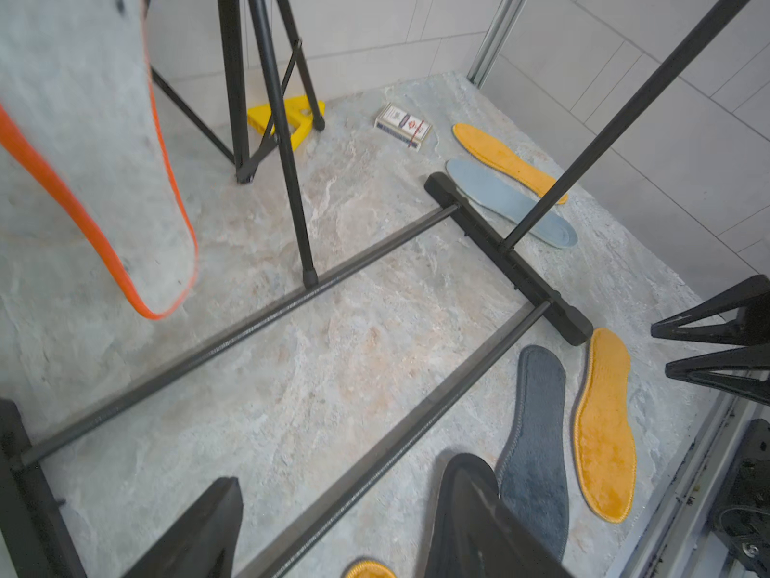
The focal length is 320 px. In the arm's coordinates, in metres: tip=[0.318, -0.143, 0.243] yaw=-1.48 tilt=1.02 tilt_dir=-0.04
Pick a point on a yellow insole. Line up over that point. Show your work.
Yellow insole: pixel (604, 442)
Spot straight below the gripper: (296, 501)
Error right in the image ~ 0.362 m
Error up in the image ~ 0.058 m
Image right, in the arm's axes = (cos(yaw), sin(yaw)) = (cos(-1.48), sin(-1.48)) = (0.091, -0.996)
Image up, in the arm's axes = (-sin(yaw), cos(yaw)) = (0.996, 0.091)
Move = error right * image right + error up * image up = 0.362 * (0.091, -0.996) + 0.058 * (0.996, 0.091) = (0.091, -0.355) m
Target = tip + move = (0.318, -0.143) + (0.091, -0.355) = (0.409, -0.498) m
Length of the move = sqrt(0.091**2 + (-0.355)**2) = 0.366 m
Already lined up (within 0.02 m)? 0.366 >= 0.02, so no
